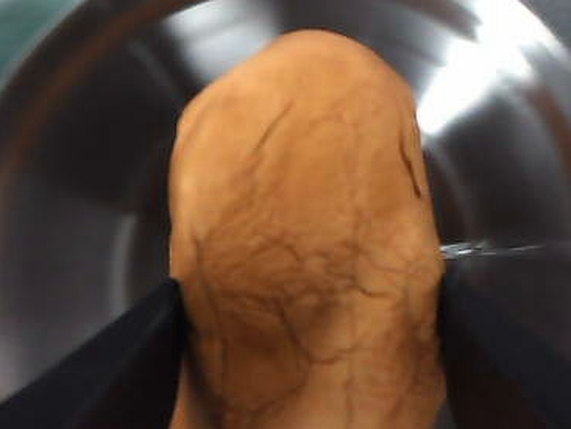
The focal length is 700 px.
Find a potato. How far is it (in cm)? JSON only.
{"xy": [308, 269], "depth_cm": 11.2}
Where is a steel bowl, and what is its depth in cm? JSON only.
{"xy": [55, 237], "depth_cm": 18.5}
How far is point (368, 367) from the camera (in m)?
0.111
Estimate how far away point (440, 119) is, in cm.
19.6
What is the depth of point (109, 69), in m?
0.182
